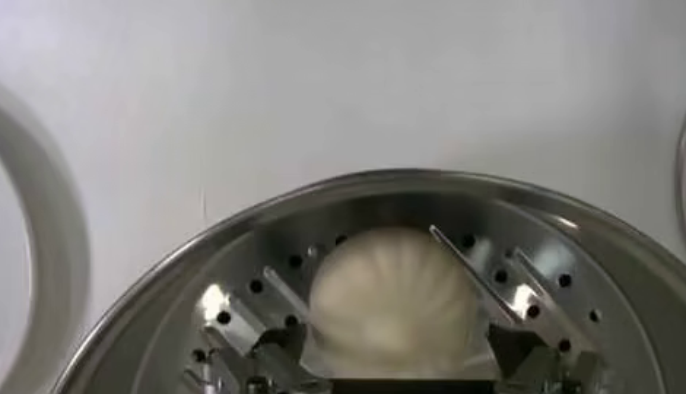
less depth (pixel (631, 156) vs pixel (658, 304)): Pixel (658, 304)
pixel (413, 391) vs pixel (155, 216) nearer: Pixel (413, 391)
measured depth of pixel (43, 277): 38.5 cm
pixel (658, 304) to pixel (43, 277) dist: 41.8 cm
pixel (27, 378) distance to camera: 39.4 cm
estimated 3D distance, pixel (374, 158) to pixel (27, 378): 33.1 cm
